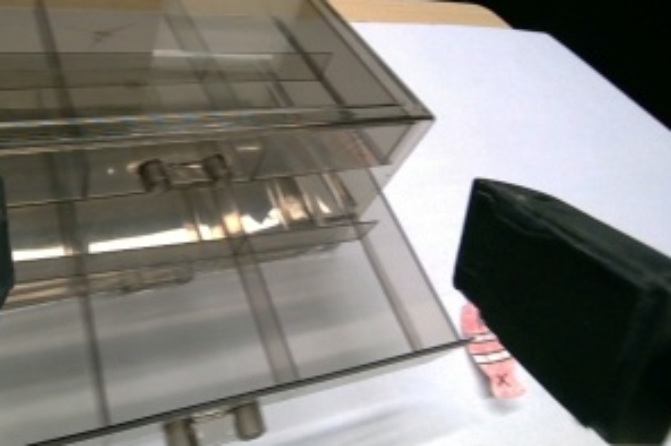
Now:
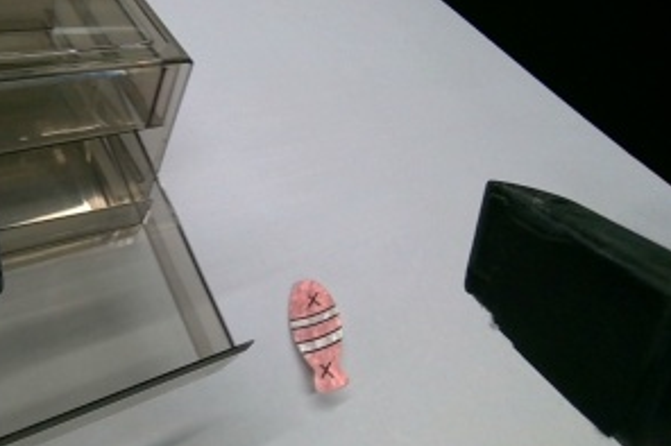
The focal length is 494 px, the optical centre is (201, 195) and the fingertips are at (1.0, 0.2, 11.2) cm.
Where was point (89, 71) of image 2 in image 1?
[353, 123]
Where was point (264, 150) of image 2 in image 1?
[429, 189]
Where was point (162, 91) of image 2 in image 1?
[403, 139]
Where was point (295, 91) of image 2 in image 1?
[450, 138]
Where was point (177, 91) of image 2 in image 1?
[414, 140]
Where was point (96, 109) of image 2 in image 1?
[349, 149]
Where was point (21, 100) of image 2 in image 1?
[293, 141]
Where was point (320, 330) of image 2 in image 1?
[493, 346]
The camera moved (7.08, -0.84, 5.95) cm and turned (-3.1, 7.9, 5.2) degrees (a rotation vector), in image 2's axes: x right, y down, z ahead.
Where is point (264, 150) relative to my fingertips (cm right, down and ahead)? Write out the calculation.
In image 1: (429, 189)
Lens distortion: small
Without the rotation = (429, 189) rotated by (3.1, -7.9, -5.2) degrees = (349, 147)
Disparity in x = 349 − 264 = 85 px
Pixels from centre = 349 − 201 = 148 px
Depth = (focal length × move right − pixels from centre × move ahead) / disparity = (494 × 7.08 − 148 × 5.95) / 85 = (3497.52 − 880.6) / 85 = 2616.92 / 85 = 30.8 cm
Right of the camera = (x − centre x) × depth / focal length = (264 − 201) × 30.8 / 494 = 3.9 cm
Down from the camera = (y − centre y) × depth / focal length = (150 − 195) × 30.8 / 494 = -2.8 cm
From the fingertips = (right, down, depth) − fingertips = (3.9, -2.8, 30.8) − (1.0, 0.2, 11.2) = (2.9, -3.0, 19.6) cm
Would the fingertips close on that exact spot? no
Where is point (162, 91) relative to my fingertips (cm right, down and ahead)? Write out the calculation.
In image 1: (403, 139)
Lens distortion: small
Without the rotation = (403, 139) rotated by (3.1, -7.9, -5.2) degrees = (322, 100)
Disparity in x = 322 − 162 = 160 px
Pixels from centre = 322 − 201 = 121 px
Depth = (focal length × move right − pixels from centre × move ahead) / disparity = (494 × 7.08 − 121 × 5.95) / 160 = (3497.52 − 719.95) / 160 = 2777.57 / 160 = 17.4 cm
Right of the camera = (x − centre x) × depth / focal length = (162 − 201) × 17.4 / 494 = -1.4 cm
Down from the camera = (y − centre y) × depth / focal length = (91 − 195) × 17.4 / 494 = -3.7 cm
From the fingertips = (right, down, depth) − fingertips = (-1.4, -3.7, 17.4) − (1.0, 0.2, 11.2) = (-2.4, -3.9, 6.2) cm
Would the fingertips close on that exact spot? no
